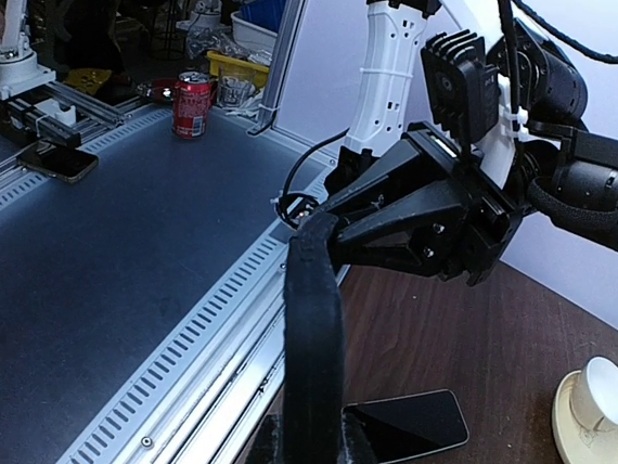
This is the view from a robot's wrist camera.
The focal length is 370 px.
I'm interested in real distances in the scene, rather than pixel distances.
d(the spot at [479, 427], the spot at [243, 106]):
72.6 cm
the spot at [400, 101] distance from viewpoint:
41.9 cm
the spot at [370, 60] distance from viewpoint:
40.5 cm
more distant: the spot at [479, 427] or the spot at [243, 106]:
the spot at [243, 106]
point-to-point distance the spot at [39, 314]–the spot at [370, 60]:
48.0 cm
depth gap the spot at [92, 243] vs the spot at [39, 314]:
9.3 cm
